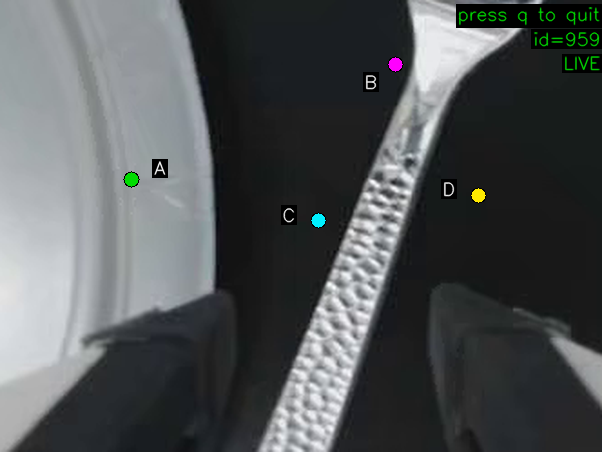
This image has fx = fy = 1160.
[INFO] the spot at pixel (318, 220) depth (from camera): 0.223 metres
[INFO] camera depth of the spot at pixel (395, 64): 0.217 metres
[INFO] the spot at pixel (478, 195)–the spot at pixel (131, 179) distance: 0.065 metres
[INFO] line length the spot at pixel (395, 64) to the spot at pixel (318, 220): 0.033 metres
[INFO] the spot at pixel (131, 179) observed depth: 0.219 metres
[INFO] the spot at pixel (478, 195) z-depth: 0.215 metres
